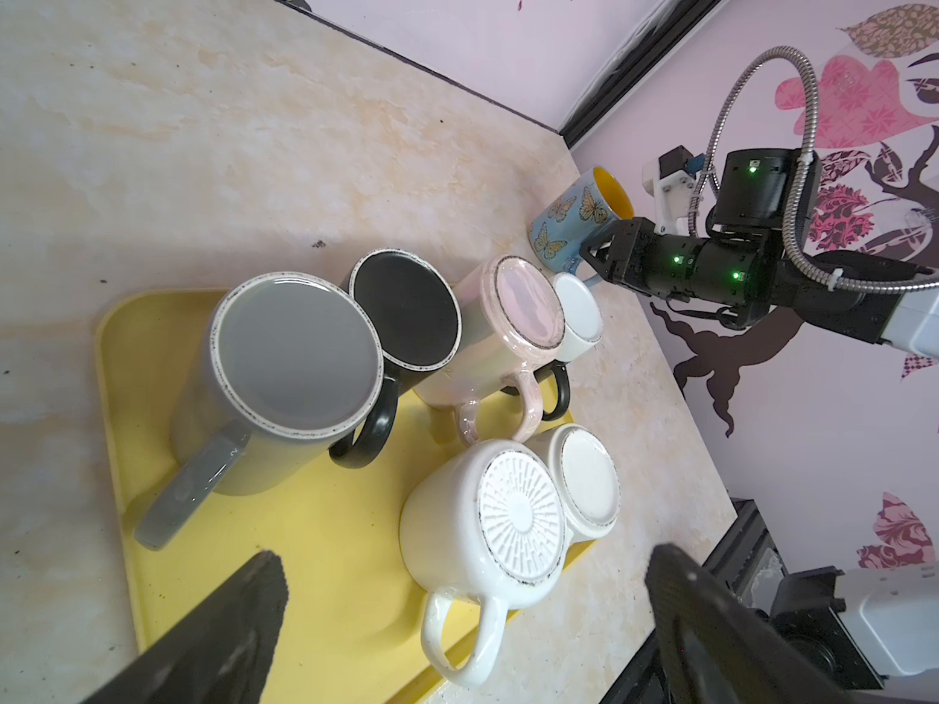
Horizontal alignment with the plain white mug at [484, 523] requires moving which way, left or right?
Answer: right
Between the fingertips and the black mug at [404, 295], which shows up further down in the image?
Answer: the fingertips
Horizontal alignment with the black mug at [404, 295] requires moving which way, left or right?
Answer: left
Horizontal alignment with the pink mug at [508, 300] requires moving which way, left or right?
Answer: right
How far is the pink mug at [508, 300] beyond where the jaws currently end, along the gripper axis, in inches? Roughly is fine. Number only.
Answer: 8
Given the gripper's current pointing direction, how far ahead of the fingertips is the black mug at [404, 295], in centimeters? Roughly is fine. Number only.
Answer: 18
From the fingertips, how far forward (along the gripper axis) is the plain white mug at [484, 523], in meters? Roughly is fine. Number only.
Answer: 0.10
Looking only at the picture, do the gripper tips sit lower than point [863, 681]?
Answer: no
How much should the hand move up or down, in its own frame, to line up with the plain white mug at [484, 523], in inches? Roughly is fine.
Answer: 4 down
